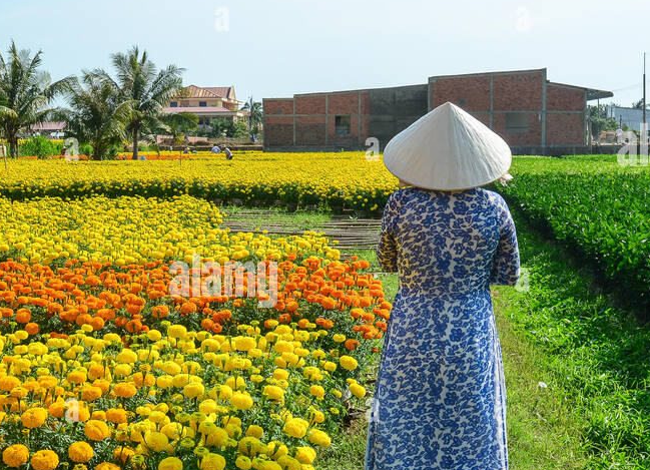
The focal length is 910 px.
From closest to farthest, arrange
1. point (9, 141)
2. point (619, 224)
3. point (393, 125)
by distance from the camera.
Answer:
point (619, 224) < point (9, 141) < point (393, 125)

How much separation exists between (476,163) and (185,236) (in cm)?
542

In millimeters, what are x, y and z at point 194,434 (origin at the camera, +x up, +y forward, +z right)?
(-716, 3187, -467)

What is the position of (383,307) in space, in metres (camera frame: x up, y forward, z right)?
(-0.48, 6.03, 0.38)

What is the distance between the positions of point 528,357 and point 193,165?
2017cm

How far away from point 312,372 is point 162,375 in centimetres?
78

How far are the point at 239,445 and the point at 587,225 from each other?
7.65 meters

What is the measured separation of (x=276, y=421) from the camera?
11.6ft

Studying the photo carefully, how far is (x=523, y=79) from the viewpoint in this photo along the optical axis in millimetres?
43822

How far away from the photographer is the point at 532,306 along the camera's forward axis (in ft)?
29.6

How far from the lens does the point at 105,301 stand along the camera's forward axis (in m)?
5.54

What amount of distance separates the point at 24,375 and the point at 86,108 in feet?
127

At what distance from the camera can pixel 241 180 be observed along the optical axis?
2040 centimetres

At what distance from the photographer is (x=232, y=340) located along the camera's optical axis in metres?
4.41

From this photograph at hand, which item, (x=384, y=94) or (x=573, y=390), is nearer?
(x=573, y=390)

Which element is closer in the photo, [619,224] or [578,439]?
[578,439]

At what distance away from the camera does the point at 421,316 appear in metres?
3.05

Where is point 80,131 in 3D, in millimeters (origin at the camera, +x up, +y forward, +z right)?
(4707, 40866, -11106)

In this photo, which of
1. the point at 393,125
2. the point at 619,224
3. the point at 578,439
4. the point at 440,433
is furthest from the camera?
the point at 393,125

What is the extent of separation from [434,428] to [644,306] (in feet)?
17.2

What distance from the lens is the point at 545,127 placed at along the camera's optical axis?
4407 cm

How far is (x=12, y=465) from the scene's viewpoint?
9.57 ft

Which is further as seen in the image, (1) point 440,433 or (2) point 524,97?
(2) point 524,97
